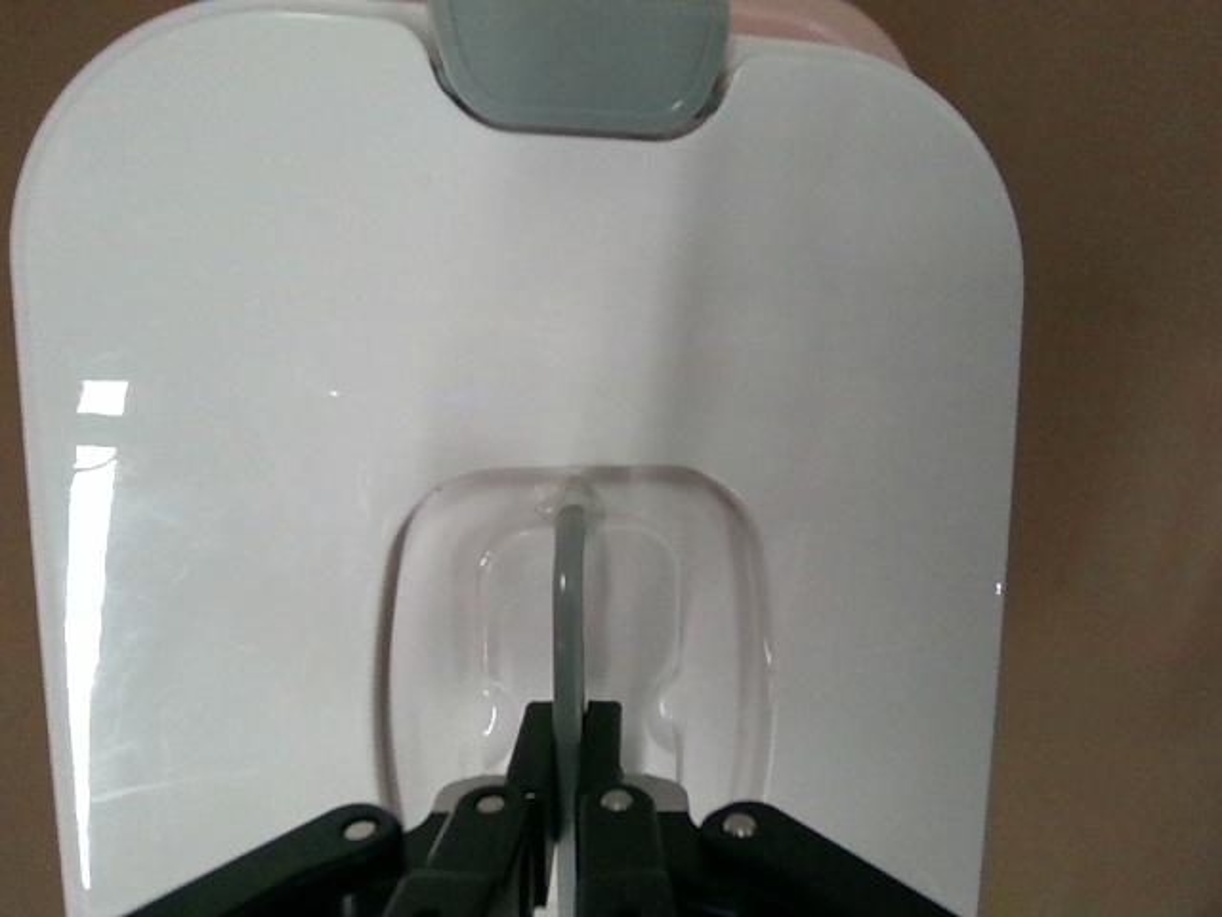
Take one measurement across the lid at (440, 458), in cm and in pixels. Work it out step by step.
Actual size ≈ 25.2 cm
Edges: (27, 458), (1012, 458)
Apparent size = 1012 − 27 = 985 px
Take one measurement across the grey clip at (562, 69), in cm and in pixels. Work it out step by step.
Actual size ≈ 7.1 cm
Edges: (438, 69), (724, 69)
Apparent size = 724 − 438 = 286 px
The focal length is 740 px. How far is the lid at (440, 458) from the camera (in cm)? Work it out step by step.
Distance from the camera = focal length × actual size ÷ apparent size = 740 × 25.2 ÷ 985 = 18.9 cm
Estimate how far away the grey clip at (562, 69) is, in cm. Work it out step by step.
Distance from the camera = focal length × actual size ÷ apparent size = 740 × 7.1 ÷ 286 = 18.4 cm
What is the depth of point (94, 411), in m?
0.174
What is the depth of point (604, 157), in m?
0.183
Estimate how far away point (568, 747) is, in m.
0.145
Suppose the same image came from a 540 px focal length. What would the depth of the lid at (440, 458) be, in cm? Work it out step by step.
Distance from the camera = focal length × actual size ÷ apparent size = 540 × 25.2 ÷ 985 = 13.8 cm
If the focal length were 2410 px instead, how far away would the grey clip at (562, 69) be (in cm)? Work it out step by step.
Distance from the camera = focal length × actual size ÷ apparent size = 2410 × 7.1 ÷ 286 = 59.8 cm
